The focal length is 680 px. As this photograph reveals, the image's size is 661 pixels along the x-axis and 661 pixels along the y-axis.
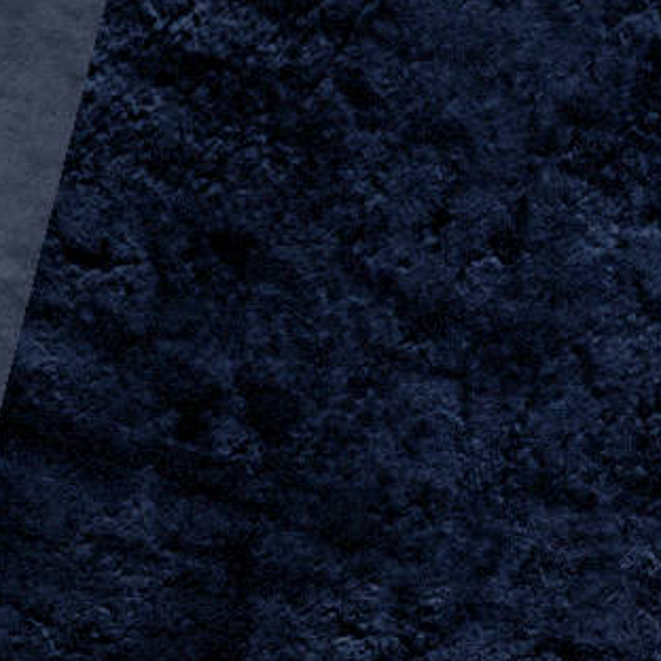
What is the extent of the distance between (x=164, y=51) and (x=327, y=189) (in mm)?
326

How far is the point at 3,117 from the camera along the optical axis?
3.44 m

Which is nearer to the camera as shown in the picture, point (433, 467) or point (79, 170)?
point (79, 170)

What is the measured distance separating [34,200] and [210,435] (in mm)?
2774

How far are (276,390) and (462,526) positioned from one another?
16.8 inches

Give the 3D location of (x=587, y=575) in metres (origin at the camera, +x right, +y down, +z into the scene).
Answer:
(0.48, 0.47, 1.28)

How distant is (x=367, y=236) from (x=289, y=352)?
0.23 meters

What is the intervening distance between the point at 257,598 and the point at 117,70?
35.6 inches

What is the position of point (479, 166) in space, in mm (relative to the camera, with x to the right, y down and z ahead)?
(234, -252, 1226)

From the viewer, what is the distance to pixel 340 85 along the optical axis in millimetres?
1182

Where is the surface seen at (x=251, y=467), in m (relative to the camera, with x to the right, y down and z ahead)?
(-0.14, 0.24, 1.16)

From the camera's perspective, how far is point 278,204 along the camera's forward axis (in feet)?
3.82

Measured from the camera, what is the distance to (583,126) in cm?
126

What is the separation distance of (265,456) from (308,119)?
1.80ft

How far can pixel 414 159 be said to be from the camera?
47.5 inches

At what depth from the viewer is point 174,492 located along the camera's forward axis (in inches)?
44.7

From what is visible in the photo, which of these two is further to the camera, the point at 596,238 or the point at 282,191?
the point at 596,238

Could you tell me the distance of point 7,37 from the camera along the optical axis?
11.3ft

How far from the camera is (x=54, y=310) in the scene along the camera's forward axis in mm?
1099

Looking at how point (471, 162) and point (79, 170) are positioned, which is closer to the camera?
point (79, 170)

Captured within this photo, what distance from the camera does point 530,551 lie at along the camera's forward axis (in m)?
1.26
